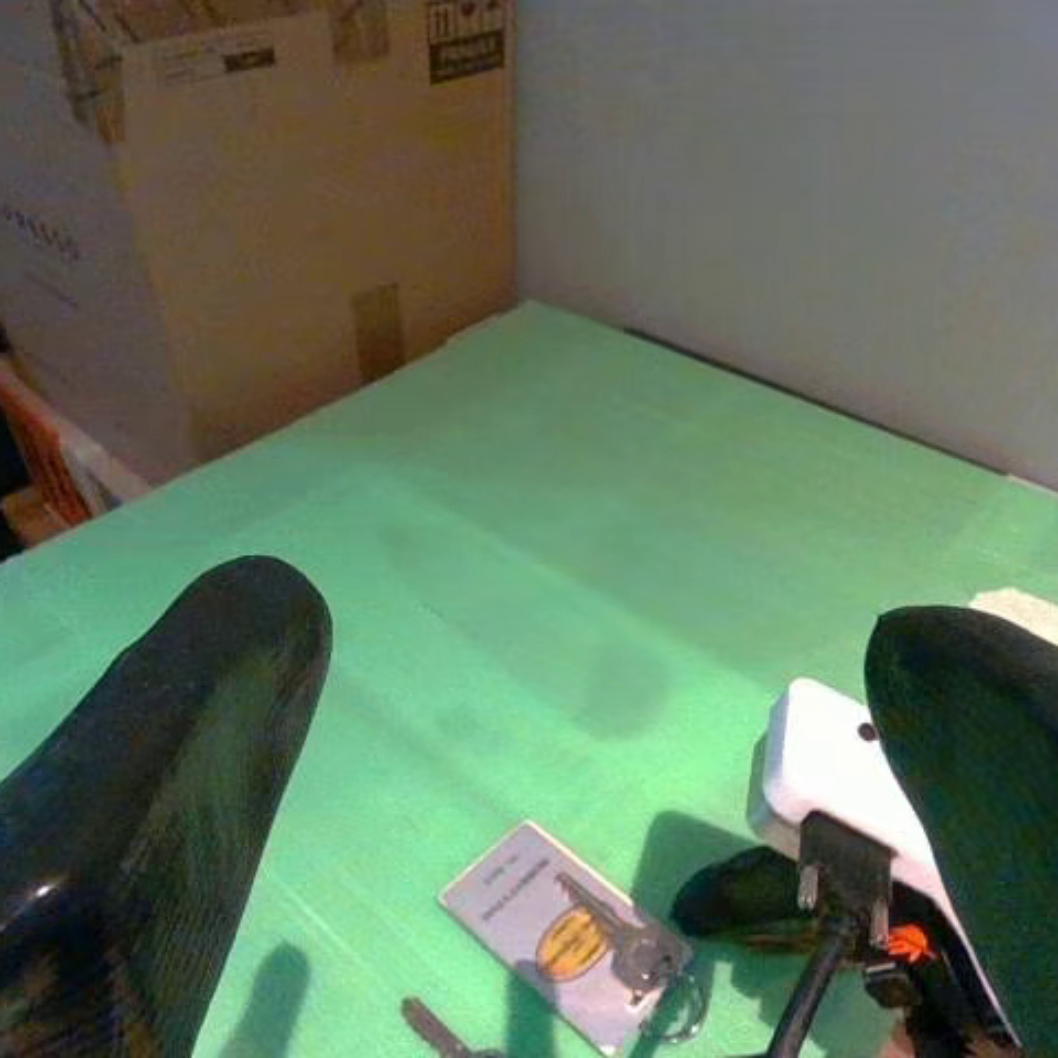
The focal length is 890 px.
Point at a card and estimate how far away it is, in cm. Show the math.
Position in the image: (510, 898)
Edge pixels: (485, 853), (654, 1008)
Size in pixels = √((654 − 485)² + (1008 − 853)²) = 229 px
Actual size ≈ 8.2 cm
Depth = focal length × actual size / size in pixels = 890 × 8.2 / 229 = 31.9 cm
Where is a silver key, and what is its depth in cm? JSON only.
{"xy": [422, 1019], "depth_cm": 29.7}
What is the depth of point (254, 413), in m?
0.614
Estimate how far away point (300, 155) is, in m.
0.548
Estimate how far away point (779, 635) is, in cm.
44.5
